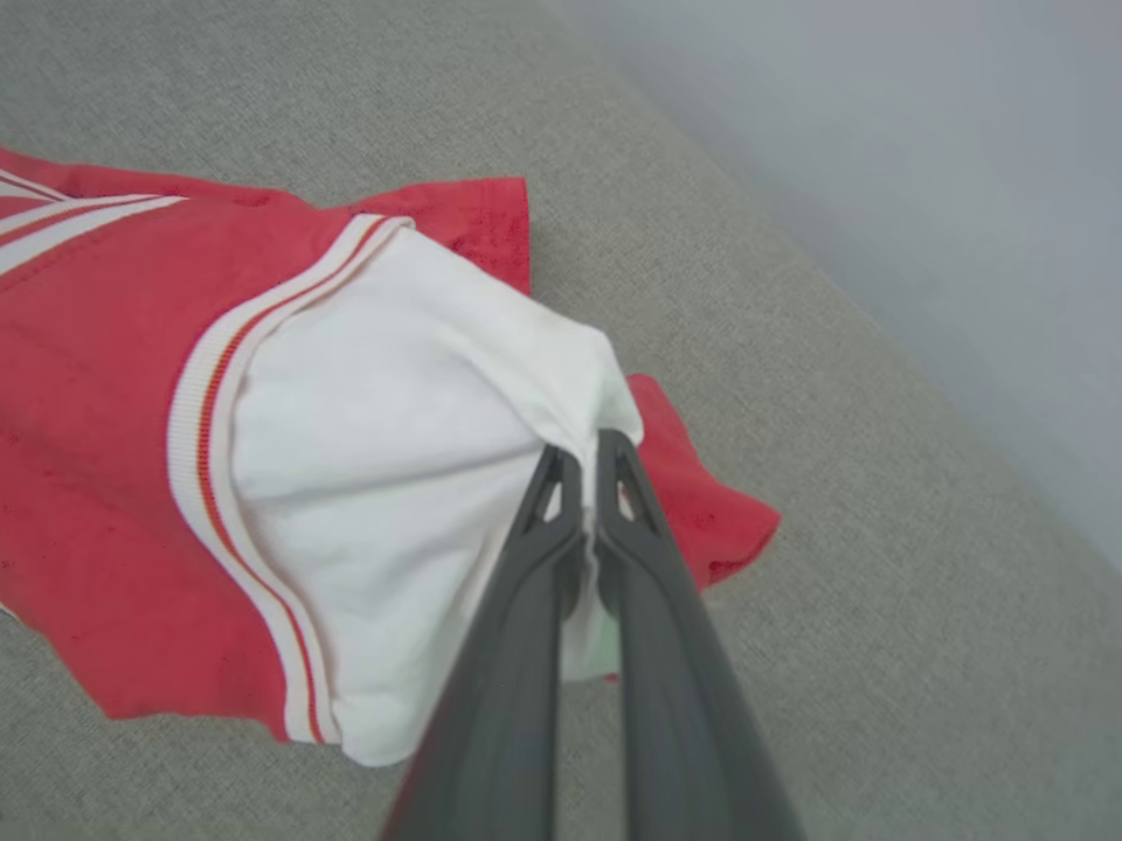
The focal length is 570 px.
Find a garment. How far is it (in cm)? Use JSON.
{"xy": [67, 296], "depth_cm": 15.0}
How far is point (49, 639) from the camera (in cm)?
16.1
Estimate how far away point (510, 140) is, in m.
0.261
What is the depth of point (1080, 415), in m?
0.404
